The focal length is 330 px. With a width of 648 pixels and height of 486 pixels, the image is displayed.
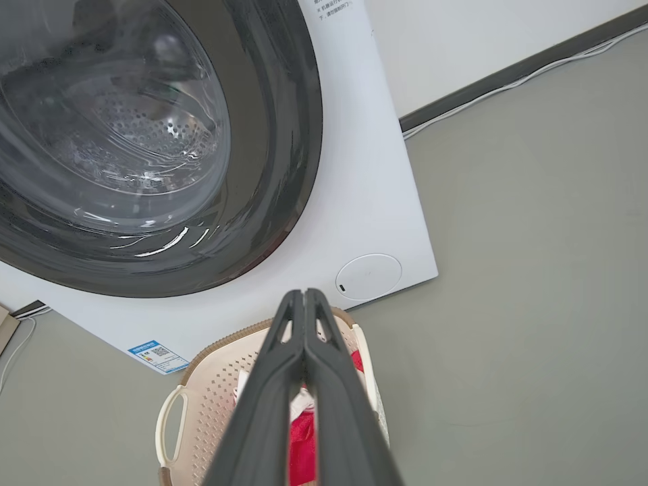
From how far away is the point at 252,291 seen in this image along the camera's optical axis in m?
0.579

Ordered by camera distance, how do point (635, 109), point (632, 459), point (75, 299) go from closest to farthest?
point (632, 459), point (75, 299), point (635, 109)

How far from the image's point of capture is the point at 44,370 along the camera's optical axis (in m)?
0.989

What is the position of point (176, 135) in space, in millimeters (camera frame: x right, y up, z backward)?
(-191, 139, -430)

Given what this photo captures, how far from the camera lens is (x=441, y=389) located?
496 mm

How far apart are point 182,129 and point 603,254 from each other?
65.6cm

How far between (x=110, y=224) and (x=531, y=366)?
63.0 centimetres

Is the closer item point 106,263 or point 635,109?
point 106,263

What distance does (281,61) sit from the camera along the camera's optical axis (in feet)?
1.090

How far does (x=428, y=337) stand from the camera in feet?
1.843

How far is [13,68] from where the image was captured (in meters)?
0.350

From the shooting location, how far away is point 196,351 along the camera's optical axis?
67.3 cm

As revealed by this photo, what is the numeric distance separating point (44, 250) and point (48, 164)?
120 mm

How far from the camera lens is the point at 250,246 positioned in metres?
0.468

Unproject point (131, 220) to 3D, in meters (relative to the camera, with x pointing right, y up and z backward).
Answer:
(-0.279, 0.033, -0.468)

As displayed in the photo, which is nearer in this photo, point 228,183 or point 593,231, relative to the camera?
point 228,183

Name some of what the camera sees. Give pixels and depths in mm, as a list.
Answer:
- basket (212,399): 537 mm

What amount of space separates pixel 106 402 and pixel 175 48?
2.682ft
